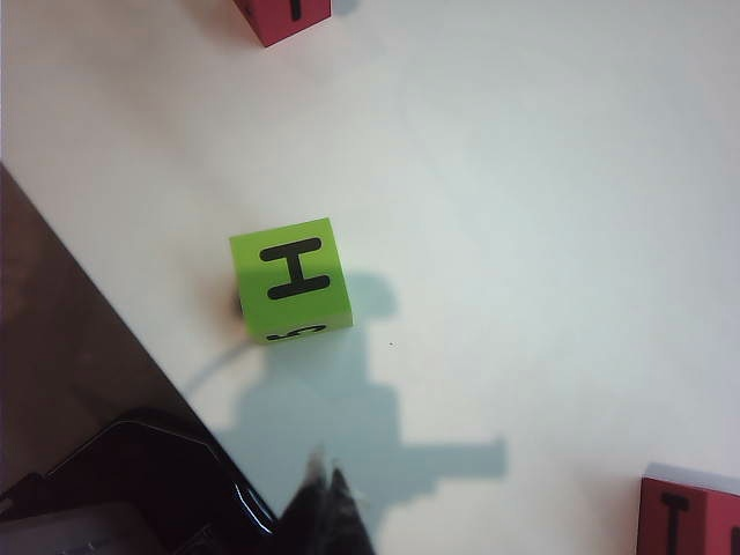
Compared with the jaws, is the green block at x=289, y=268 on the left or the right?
Left.

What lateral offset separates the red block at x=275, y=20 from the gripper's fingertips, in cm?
6.0 cm to the left.

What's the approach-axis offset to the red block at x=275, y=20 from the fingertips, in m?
0.299 m.

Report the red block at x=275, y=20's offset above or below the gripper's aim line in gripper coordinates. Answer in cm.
4.6 cm up.

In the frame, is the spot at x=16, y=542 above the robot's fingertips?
No.

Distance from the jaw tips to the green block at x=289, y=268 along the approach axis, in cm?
15.8 cm.

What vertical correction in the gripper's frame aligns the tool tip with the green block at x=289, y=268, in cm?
5.0 cm down.

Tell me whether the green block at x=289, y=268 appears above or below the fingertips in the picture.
Above.

